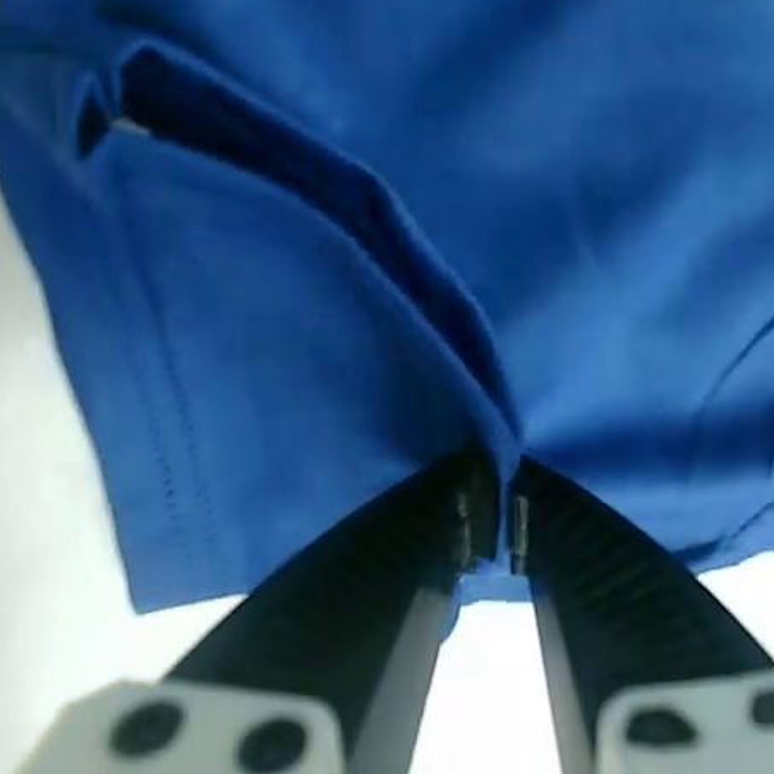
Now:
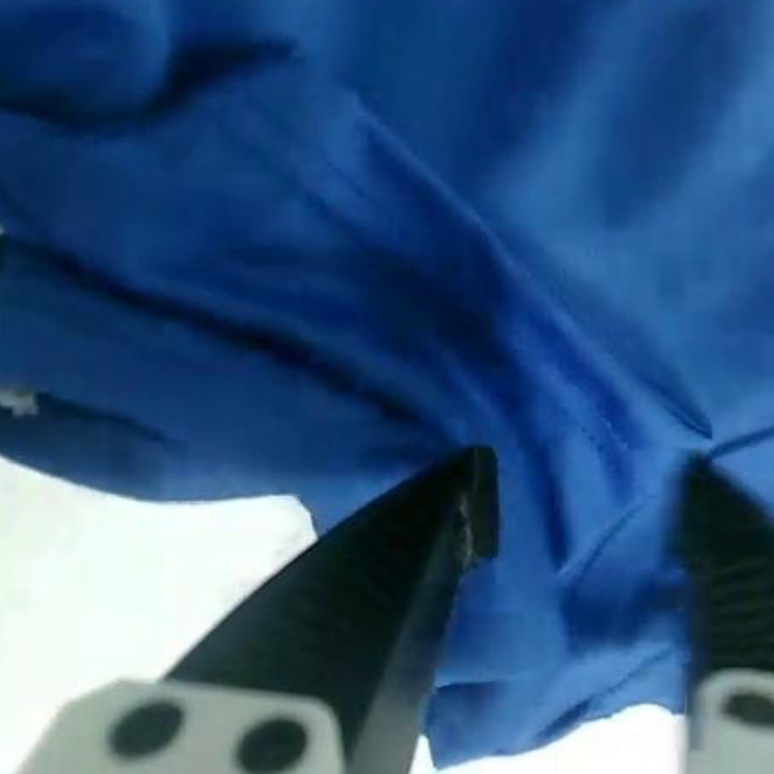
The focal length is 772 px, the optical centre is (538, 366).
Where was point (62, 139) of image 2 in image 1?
out of view
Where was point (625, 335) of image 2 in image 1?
[739, 130]
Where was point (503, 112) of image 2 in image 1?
out of view
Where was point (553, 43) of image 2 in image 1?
out of view
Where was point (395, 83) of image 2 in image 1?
out of view
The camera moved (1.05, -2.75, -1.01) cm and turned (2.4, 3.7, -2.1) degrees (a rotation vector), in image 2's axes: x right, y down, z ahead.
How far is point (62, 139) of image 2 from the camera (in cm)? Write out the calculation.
In image 1: out of view, so can't triangulate
Depth ≈ 12.4 cm
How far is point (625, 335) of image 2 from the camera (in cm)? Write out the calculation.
In image 1: (739, 130)
Lens distortion: small
Corrected for the turn = (739, 130) rotated by (-2.4, -3.7, 2.1) degrees = (692, 175)
Shift in y = 175 - 335 = -160 px
Pixels from centre = 175 - 366 = -191 px
Depth = (focal length * move down - pixels from centre * move ahead) / shift = (772 * (-2.75) - (-191) * (-1.01)) / (-160) = (-2123 - 192.91) / (-160) = -2315.91 / (-160) = 14.5 cm
